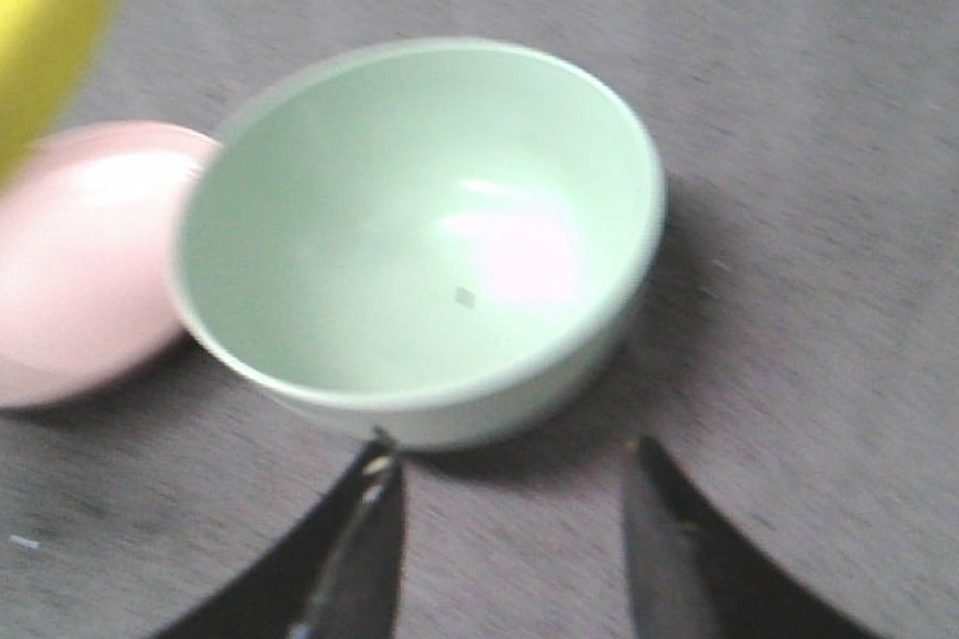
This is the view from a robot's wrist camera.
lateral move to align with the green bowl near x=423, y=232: left: 3.9 cm
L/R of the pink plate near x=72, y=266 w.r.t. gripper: left
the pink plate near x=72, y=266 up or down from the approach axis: down
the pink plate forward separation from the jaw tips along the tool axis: 32.3 cm
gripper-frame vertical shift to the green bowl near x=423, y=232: down: 4.7 cm
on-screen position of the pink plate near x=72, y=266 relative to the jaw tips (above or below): above
